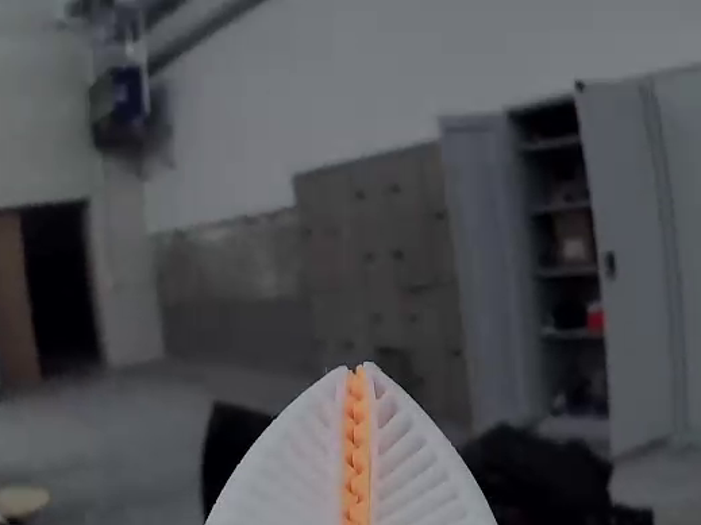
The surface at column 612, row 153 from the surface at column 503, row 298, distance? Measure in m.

Around 1.00 metres.

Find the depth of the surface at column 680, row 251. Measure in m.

Around 2.94 metres.

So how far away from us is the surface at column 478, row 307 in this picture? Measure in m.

Around 3.65 metres.

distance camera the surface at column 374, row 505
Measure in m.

Around 0.11 metres.

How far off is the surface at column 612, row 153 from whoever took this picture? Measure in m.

Around 2.94 metres.

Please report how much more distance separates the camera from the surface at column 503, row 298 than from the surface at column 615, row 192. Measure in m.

Around 0.68 metres.

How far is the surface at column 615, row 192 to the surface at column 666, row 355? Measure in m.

Around 0.78 metres.

